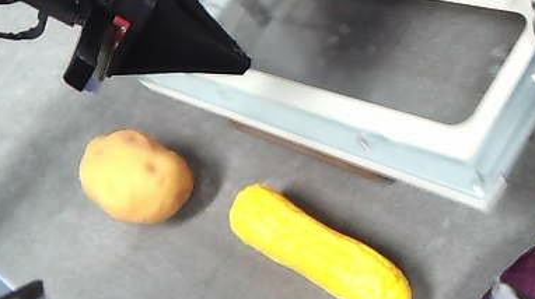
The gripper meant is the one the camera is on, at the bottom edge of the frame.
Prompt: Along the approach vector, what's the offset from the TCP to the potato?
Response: 288 mm.

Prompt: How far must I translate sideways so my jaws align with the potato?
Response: Left 91 mm.

